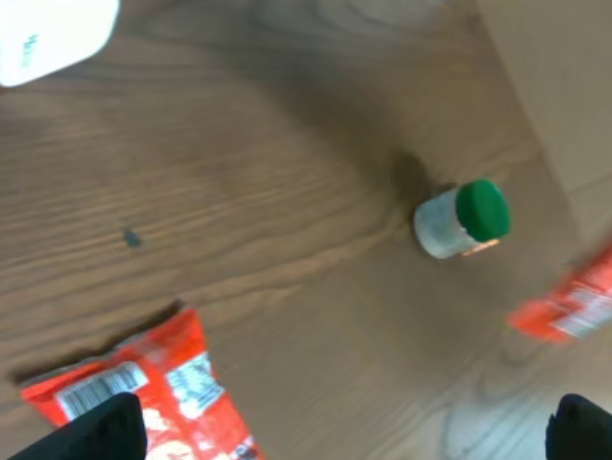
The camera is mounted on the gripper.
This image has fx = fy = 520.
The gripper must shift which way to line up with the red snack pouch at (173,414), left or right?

left

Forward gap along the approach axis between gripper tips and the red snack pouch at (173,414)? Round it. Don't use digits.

six inches

